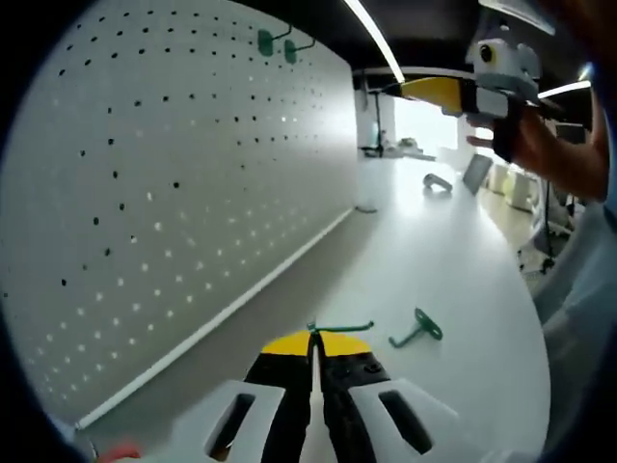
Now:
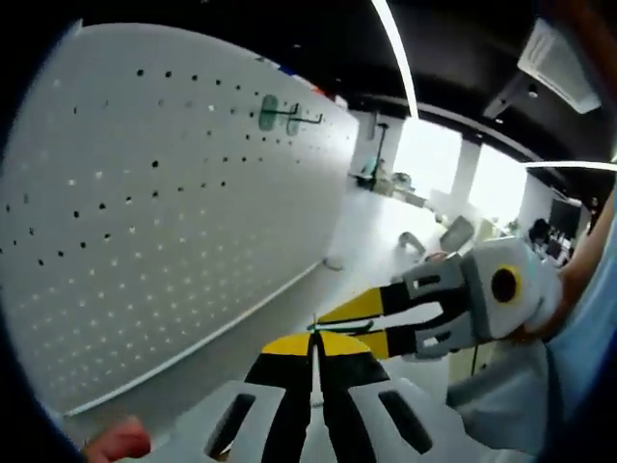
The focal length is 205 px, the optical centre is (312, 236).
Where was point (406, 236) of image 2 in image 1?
[430, 178]
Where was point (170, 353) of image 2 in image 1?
[192, 321]
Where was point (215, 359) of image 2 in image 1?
[253, 319]
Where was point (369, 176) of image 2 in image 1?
[375, 145]
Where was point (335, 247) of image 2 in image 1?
[362, 197]
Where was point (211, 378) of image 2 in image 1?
[250, 344]
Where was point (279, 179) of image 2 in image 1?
[289, 103]
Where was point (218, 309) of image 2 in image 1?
[248, 253]
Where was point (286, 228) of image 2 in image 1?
[309, 157]
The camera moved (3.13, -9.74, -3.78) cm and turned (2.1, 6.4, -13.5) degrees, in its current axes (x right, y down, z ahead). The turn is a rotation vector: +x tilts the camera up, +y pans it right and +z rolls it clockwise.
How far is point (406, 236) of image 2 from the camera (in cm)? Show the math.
In image 1: (430, 178)
Lens distortion: too large to triangulate
Depth by eye ≈ 77.5 cm
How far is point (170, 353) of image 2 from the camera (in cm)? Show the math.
In image 1: (192, 321)
Lens distortion: too large to triangulate
Depth by eye ≈ 19.3 cm
